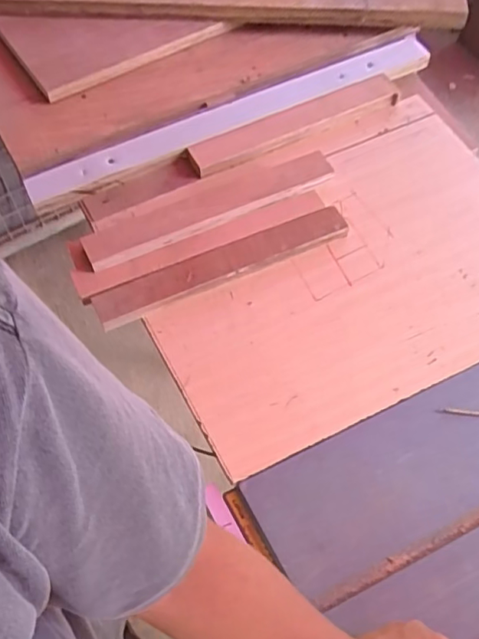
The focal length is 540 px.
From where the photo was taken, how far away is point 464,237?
0.777m

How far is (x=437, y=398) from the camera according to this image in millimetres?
645

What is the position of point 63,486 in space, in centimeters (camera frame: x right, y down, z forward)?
(-6.8, 6.6, 19.5)

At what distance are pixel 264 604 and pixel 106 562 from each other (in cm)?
16.1

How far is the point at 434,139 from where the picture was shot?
0.869 metres

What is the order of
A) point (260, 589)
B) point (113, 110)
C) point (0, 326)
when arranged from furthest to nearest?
point (113, 110), point (260, 589), point (0, 326)

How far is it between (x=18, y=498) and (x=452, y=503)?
21.03 inches

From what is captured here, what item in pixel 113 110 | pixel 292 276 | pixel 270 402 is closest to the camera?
pixel 270 402

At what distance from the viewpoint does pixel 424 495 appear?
0.582 meters

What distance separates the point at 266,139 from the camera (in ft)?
2.793

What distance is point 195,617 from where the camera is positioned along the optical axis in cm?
33.0

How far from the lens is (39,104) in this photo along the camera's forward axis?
91.1 centimetres

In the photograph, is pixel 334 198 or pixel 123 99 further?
pixel 123 99

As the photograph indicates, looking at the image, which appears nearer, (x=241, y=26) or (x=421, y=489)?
(x=421, y=489)

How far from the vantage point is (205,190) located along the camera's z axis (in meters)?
0.804

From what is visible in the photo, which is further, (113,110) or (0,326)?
(113,110)

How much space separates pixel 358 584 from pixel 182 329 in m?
0.375

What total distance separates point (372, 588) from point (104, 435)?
1.445ft

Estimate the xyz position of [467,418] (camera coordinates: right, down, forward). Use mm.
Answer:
(271, 128, 631)

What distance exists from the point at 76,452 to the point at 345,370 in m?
0.507

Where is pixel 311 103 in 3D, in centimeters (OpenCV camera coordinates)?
(10.4, -28.9, 88.9)

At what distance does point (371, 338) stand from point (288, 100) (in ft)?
1.296

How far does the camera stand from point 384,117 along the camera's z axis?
893mm
